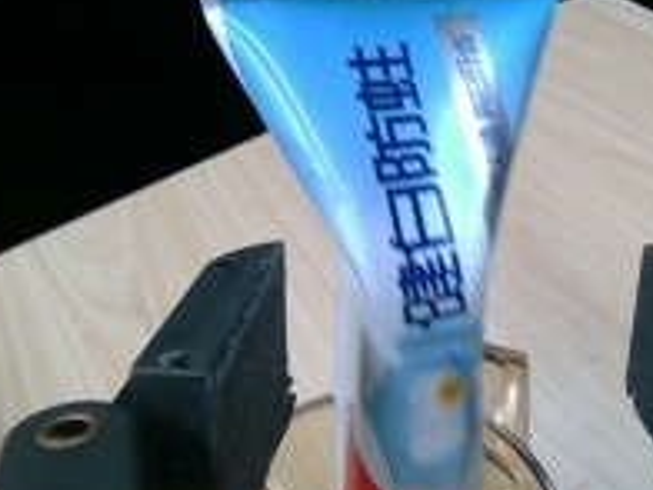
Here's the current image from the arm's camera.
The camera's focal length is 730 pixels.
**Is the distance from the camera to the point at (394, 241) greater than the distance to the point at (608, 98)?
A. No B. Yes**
A.

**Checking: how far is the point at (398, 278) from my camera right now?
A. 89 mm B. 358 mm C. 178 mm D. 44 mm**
A.

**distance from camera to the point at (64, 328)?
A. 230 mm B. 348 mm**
B.

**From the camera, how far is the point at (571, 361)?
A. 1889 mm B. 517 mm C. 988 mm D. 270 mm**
D.

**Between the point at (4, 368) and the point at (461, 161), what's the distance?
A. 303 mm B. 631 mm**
A.

